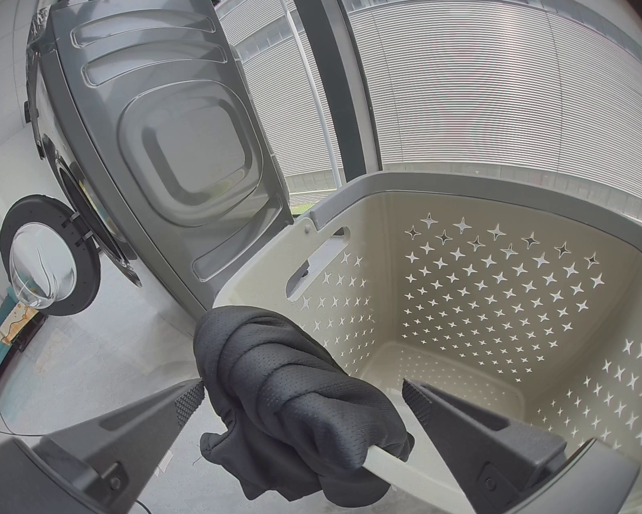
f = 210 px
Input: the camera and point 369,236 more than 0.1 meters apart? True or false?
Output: True
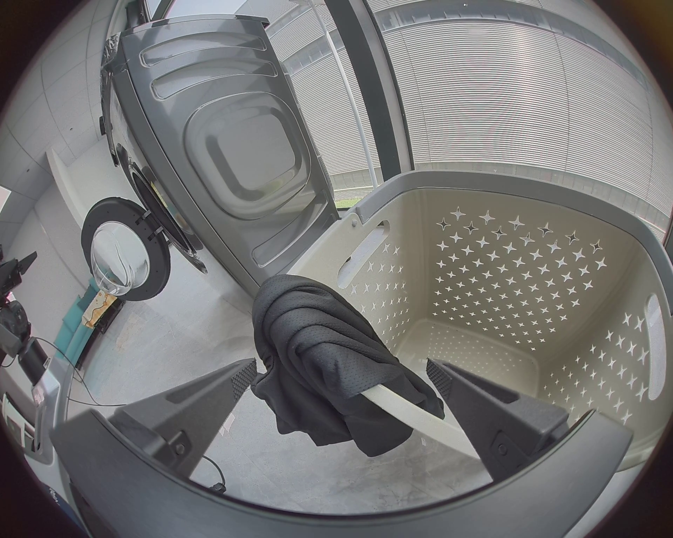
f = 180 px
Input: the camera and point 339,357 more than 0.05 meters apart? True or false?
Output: True
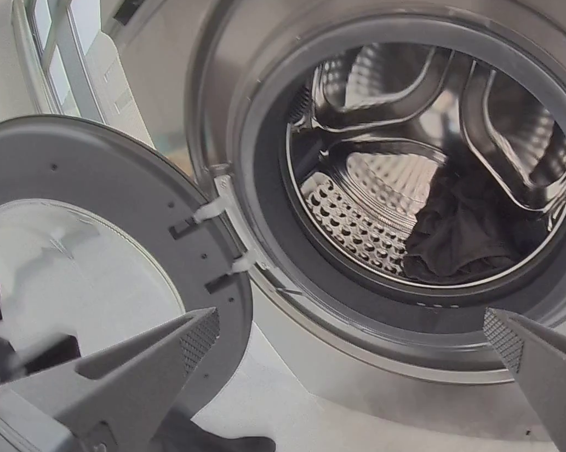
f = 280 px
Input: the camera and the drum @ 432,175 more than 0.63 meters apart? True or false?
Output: False
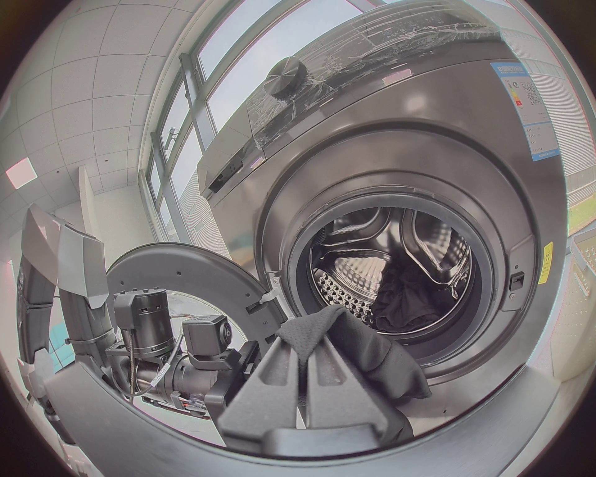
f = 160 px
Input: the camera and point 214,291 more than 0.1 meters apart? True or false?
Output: True
